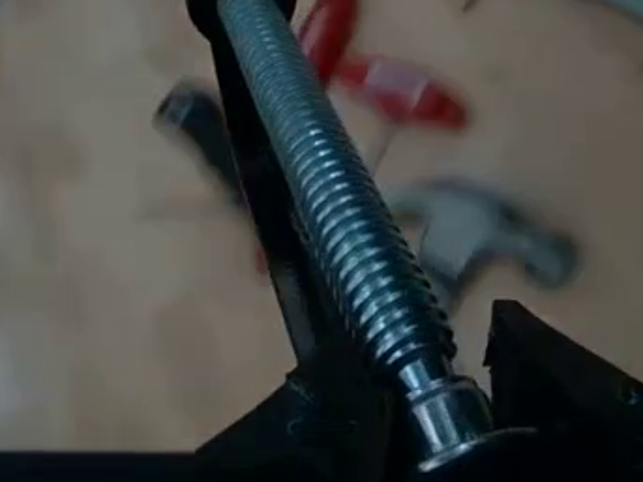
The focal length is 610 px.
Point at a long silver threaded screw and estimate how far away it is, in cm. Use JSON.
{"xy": [398, 323], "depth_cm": 9.4}
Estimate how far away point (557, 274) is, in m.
0.265
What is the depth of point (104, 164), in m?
0.432
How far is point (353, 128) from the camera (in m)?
0.343
